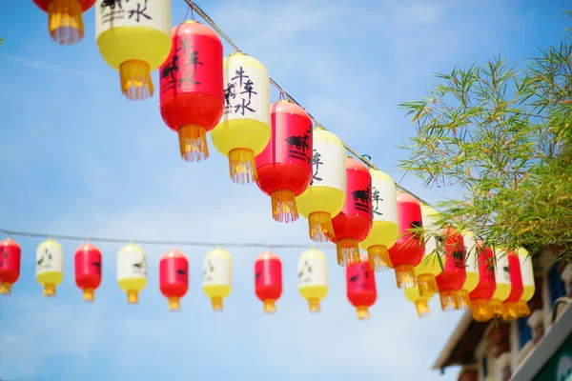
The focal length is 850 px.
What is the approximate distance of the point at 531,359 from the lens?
8.20 meters

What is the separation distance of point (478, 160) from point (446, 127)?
406 mm

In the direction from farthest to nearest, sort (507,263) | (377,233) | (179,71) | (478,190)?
1. (507,263)
2. (377,233)
3. (478,190)
4. (179,71)

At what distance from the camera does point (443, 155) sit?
21.3 feet

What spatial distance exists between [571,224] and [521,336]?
7.75m

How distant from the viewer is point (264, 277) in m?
11.4

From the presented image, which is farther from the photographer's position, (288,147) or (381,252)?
(381,252)

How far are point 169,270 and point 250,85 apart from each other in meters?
6.28

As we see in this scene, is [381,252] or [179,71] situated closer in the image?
[179,71]

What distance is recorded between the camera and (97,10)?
478 centimetres

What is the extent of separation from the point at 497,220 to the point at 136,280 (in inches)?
259

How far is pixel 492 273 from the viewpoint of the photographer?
9.38m

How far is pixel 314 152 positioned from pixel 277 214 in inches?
29.3

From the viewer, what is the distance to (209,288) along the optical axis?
11422 millimetres

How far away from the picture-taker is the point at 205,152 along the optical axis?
5.10m

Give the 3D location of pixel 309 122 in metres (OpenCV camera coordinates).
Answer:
(0.17, -0.49, 6.16)

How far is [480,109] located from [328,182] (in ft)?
4.23

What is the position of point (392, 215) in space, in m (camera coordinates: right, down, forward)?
(0.93, 0.22, 7.41)

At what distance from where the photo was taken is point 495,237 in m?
6.31

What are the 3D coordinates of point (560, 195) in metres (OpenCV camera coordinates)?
(1.82, 0.03, 5.64)

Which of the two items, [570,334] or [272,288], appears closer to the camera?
[570,334]

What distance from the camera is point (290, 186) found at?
5.88 metres

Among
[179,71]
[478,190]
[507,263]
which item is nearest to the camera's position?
[179,71]
